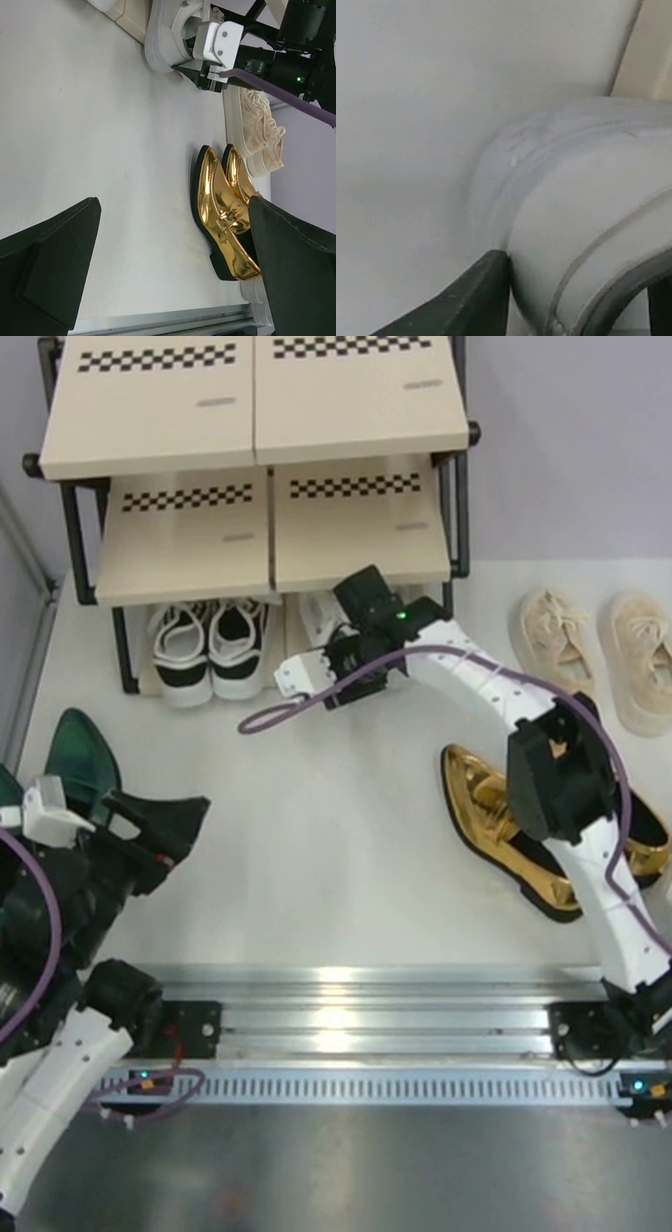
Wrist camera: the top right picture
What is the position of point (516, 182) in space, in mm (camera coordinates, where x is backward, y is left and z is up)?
(-150, -4, -4)

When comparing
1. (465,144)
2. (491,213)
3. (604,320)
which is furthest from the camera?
(465,144)

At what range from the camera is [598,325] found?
0.358ft

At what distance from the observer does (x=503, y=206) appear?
0.498ft

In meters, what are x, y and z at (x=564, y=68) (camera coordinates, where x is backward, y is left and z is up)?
(-0.190, -0.020, 0.033)

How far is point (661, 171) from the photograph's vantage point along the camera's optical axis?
12.2 cm

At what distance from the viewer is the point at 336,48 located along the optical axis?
0.16 meters

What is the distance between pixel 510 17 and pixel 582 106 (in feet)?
0.12

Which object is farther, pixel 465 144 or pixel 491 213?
pixel 465 144

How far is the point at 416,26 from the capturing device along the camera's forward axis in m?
0.17

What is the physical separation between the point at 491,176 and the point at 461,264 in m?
0.05

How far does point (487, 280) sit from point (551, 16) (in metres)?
0.10

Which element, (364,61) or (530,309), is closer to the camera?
(530,309)

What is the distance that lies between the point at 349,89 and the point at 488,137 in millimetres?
45

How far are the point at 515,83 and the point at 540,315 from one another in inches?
3.42

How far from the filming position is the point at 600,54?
0.631 feet

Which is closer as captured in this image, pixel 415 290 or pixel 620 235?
pixel 620 235

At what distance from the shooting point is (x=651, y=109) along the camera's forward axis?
0.15 m

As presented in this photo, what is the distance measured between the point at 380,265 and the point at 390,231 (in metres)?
0.01

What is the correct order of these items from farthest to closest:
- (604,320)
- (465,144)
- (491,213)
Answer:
(465,144) → (491,213) → (604,320)

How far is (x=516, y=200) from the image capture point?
5.68 inches

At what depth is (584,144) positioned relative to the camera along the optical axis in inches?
5.44

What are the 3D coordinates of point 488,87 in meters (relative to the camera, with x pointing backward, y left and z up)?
(-0.183, 0.004, 0.025)
